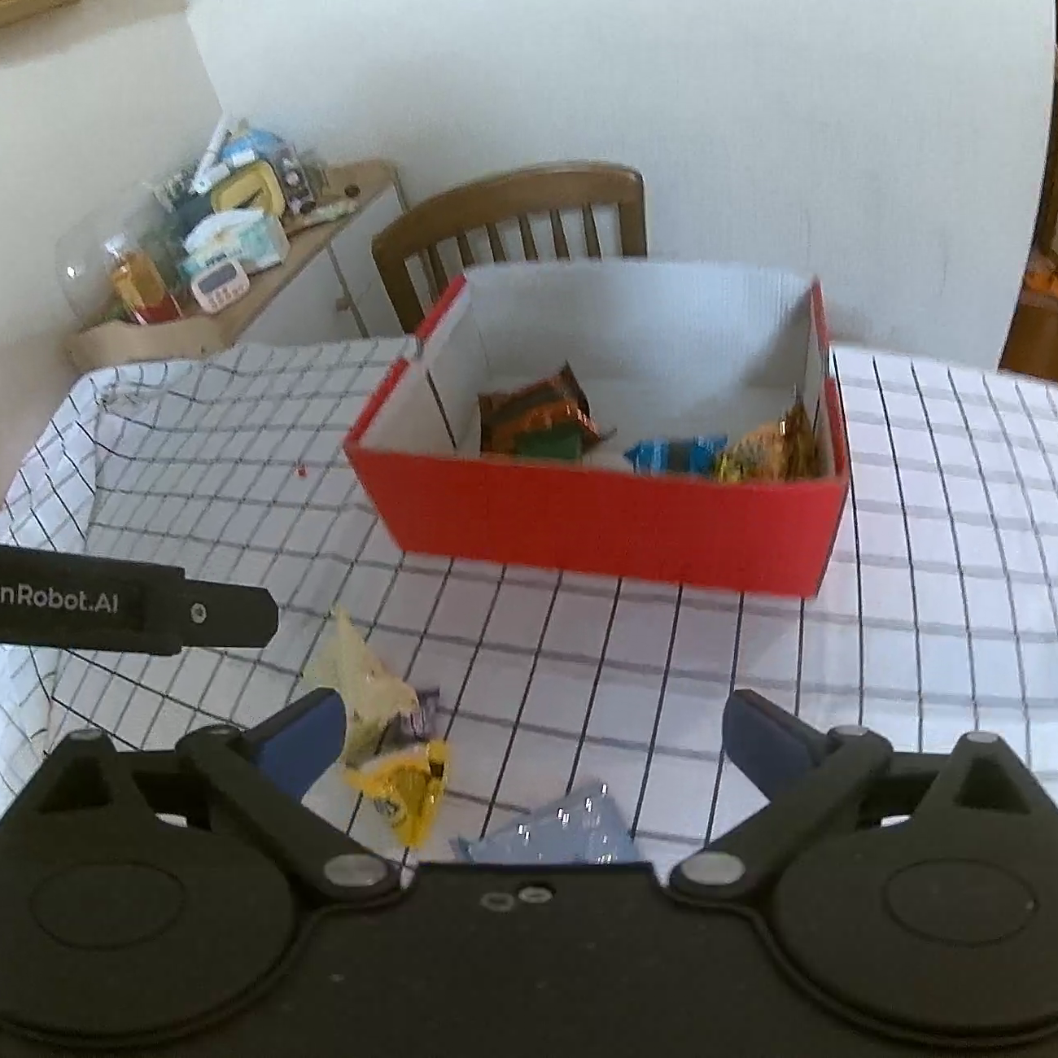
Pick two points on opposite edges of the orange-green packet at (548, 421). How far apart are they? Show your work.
Real size ≈ 8.4 cm
Edge pixels: (480, 446), (590, 406)
Size in pixels = √((590 - 480)² + (446 - 406)²) = 117 px
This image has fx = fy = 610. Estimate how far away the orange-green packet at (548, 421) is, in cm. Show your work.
Depth = focal length · real size / size in pixels = 610 · 8.4 / 117 = 43.8 cm
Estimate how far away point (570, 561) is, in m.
0.375
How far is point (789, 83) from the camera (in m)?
0.720
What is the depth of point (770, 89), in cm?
74.0
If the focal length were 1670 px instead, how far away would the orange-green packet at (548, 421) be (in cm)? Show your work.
Depth = focal length · real size / size in pixels = 1670 · 8.4 / 117 = 119.9 cm
